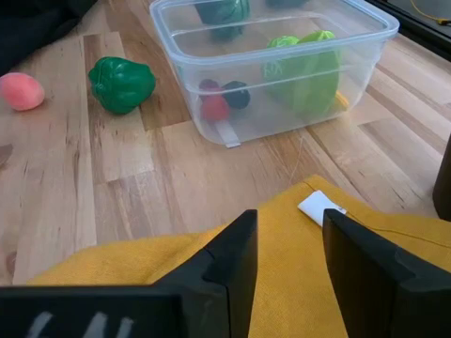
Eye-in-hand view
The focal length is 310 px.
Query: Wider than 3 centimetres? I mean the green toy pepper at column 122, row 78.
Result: yes
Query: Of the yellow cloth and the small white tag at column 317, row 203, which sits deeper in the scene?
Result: small white tag
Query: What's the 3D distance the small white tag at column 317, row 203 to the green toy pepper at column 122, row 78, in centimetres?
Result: 19.0
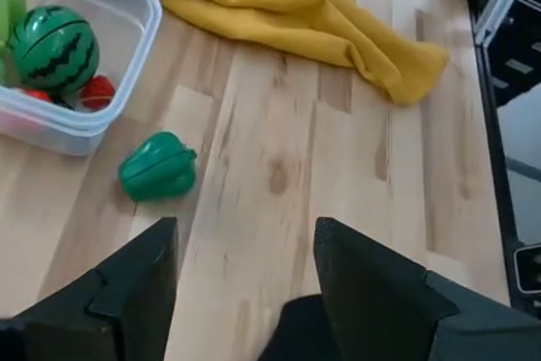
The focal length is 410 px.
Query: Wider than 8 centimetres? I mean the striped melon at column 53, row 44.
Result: no
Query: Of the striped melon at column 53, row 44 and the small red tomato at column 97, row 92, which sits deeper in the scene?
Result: small red tomato
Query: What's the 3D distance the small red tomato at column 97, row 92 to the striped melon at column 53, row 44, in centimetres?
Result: 5.2
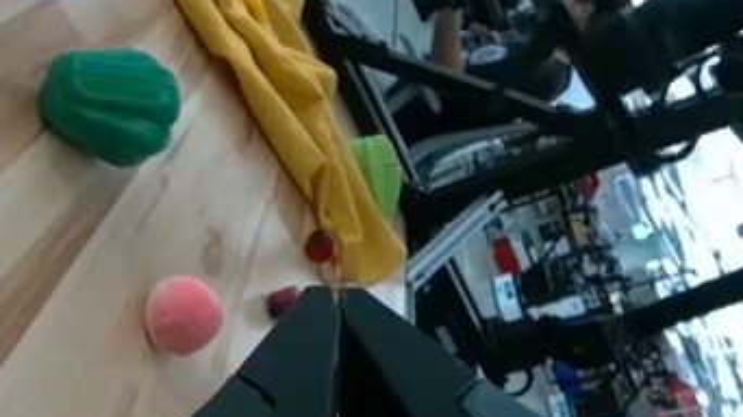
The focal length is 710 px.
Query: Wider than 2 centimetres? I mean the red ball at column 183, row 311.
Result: yes
